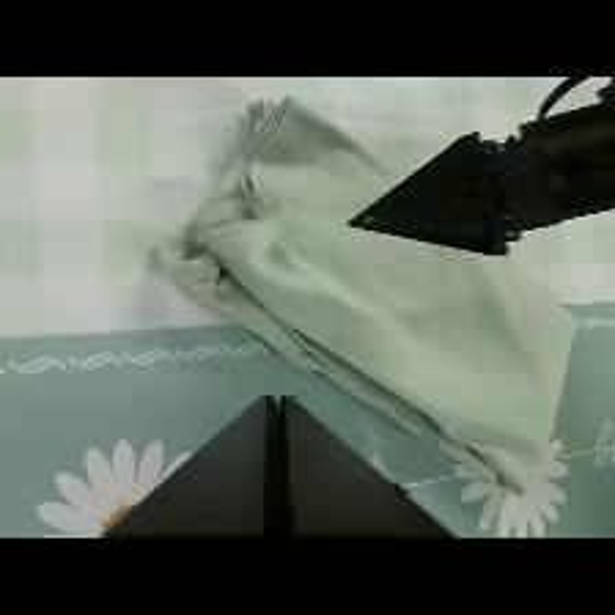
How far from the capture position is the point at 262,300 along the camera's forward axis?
480 millimetres

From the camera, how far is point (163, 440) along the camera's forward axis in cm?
42.7

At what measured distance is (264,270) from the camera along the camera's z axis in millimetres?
487

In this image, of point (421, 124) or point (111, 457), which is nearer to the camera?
point (111, 457)

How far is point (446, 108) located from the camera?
598 mm

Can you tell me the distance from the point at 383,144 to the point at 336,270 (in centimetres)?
12.8

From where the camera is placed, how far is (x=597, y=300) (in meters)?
0.621

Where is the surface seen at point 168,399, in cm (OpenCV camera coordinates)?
(-7.8, 5.4, 43.5)

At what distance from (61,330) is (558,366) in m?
0.404

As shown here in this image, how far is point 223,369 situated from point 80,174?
164mm

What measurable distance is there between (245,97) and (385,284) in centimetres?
18.4

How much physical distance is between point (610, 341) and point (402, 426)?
0.820 ft

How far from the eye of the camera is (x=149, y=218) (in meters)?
0.460

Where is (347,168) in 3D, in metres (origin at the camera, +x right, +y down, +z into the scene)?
(0.049, -0.121, 0.534)

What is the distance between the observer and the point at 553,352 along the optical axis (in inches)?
22.58

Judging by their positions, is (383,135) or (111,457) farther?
(383,135)

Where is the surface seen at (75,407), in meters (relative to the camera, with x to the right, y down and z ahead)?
(-0.131, 0.056, 0.410)

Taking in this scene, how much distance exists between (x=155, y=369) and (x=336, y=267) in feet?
0.539

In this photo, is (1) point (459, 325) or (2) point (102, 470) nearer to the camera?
(2) point (102, 470)

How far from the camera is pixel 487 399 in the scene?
543mm

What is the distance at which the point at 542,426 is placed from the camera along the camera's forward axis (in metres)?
0.558
